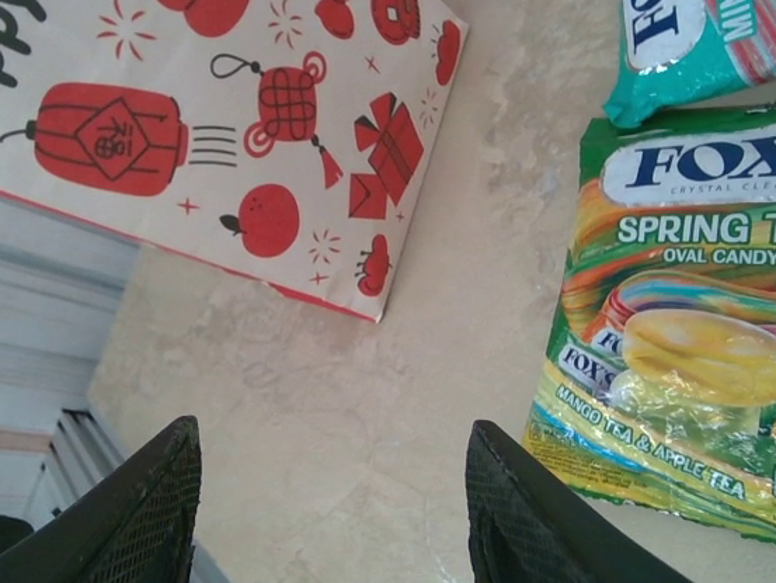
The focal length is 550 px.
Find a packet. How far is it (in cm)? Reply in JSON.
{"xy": [657, 412], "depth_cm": 19.8}
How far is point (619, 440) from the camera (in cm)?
20.7
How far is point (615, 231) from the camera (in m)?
0.227
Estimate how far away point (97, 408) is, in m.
0.652
